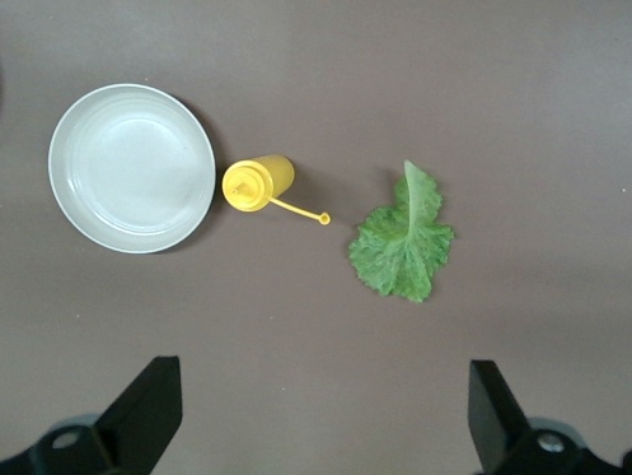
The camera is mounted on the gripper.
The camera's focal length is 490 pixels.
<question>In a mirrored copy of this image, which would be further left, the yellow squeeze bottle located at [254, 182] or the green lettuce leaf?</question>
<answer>The green lettuce leaf</answer>
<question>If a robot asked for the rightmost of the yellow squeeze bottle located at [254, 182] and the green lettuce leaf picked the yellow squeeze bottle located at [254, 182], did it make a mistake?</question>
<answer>Yes</answer>
